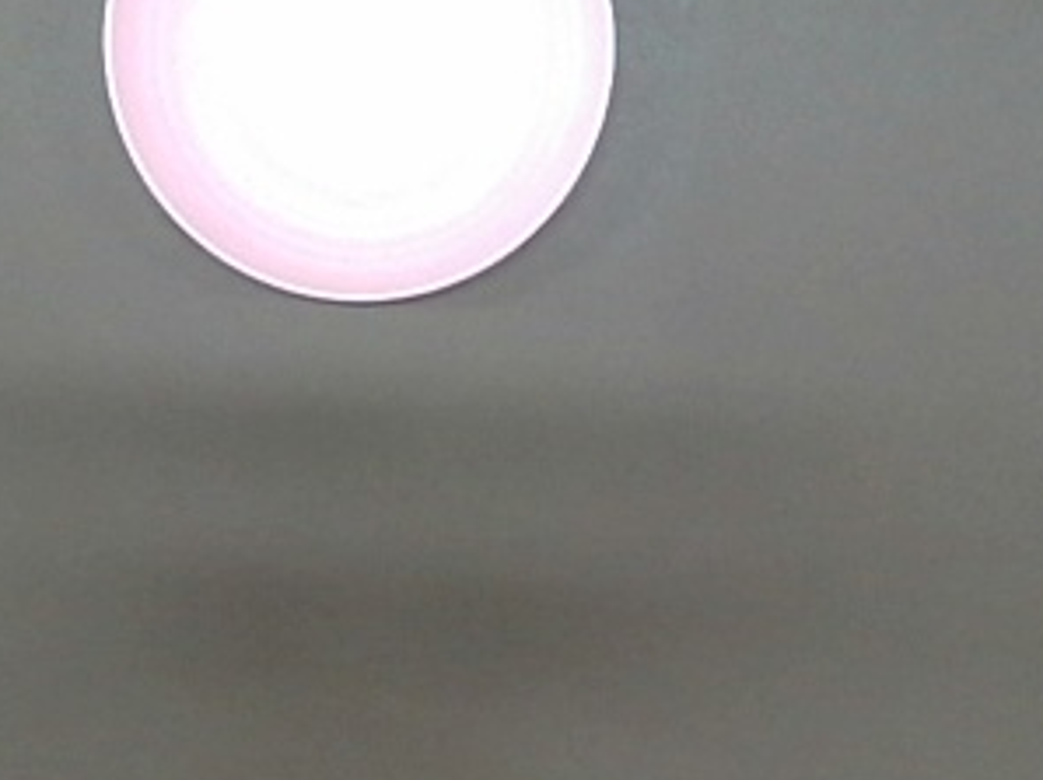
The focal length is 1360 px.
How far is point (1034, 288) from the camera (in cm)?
56.7
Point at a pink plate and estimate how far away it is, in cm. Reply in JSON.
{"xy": [358, 8], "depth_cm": 53.7}
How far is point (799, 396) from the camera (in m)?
0.572
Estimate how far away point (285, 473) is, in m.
0.574
